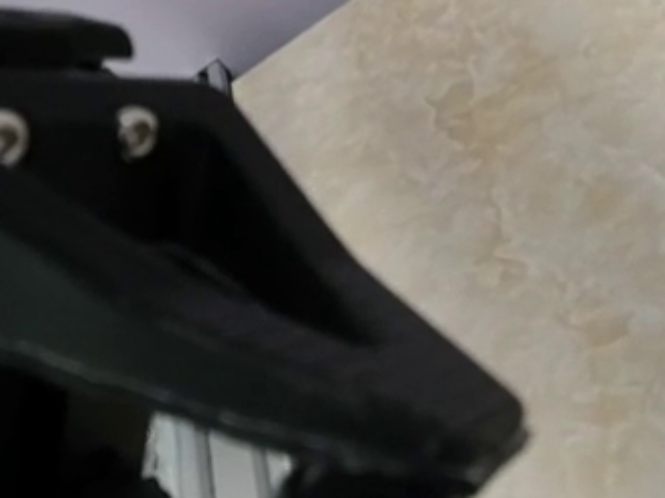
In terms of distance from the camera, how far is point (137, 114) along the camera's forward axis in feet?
0.422

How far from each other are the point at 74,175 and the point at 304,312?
0.032 m

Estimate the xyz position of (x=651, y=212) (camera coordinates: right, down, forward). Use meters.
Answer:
(0.132, -0.015, 0.420)

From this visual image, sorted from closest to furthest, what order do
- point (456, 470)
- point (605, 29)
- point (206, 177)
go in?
point (456, 470) < point (206, 177) < point (605, 29)

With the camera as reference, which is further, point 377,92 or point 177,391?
point 377,92

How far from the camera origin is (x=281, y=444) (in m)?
0.091

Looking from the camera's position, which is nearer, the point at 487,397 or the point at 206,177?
the point at 487,397

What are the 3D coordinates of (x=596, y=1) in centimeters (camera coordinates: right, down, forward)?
(14.2, -13.3, 53.8)

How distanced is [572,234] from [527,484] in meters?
0.118

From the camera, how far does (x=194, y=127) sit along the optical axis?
0.445ft

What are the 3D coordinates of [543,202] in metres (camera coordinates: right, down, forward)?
(0.095, -0.021, 0.463)

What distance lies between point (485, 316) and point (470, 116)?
0.138 meters

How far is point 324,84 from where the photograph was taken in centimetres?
64.9

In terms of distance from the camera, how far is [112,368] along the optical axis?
94 millimetres

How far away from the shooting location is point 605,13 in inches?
20.75

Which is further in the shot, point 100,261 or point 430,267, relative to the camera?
point 430,267

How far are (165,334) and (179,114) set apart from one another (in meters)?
0.050

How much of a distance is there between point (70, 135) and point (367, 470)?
0.185 feet

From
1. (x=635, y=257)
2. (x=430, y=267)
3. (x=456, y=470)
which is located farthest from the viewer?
(x=430, y=267)

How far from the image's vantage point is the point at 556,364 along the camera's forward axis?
398 mm

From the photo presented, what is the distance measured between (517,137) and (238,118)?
14.85 inches

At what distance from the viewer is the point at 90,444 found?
0.510 ft

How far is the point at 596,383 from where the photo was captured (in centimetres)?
38.1
